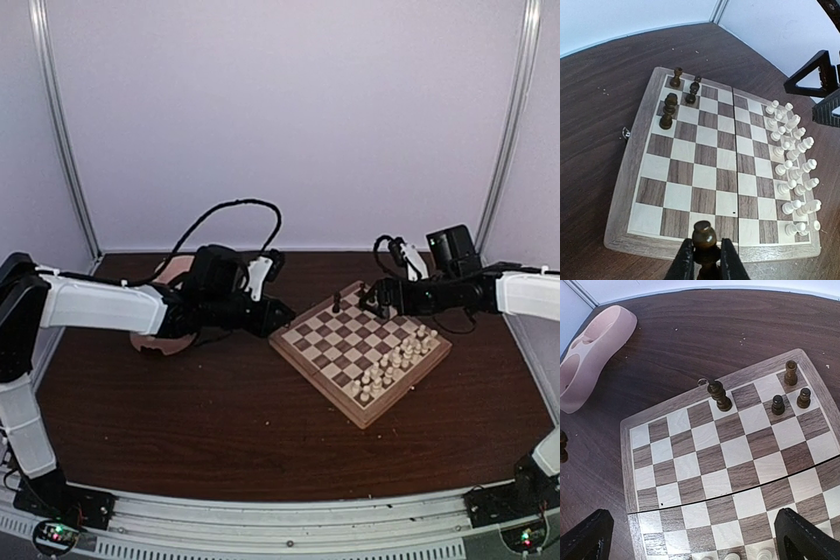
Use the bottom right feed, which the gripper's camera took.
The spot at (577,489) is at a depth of 316 mm.
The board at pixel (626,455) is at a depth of 269 mm.
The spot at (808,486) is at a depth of 173 mm.
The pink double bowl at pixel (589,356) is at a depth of 379 mm.
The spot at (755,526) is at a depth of 178 mm.
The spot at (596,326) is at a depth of 449 mm.
